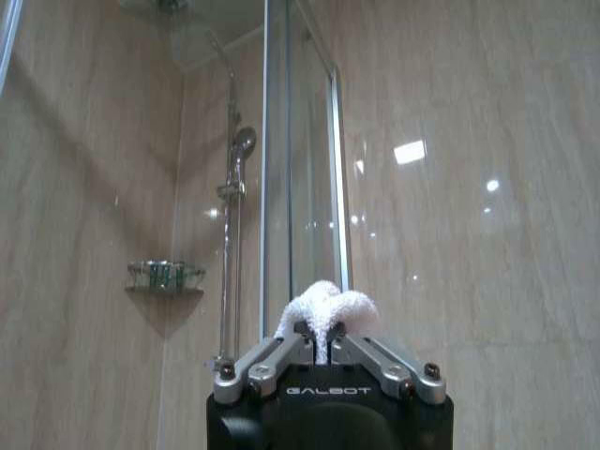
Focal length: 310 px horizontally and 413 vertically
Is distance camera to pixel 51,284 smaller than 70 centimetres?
no
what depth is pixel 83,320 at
It's 106.3 centimetres away.
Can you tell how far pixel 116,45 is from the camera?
132.1 centimetres, roughly.
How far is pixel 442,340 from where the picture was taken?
89.1 centimetres, roughly.
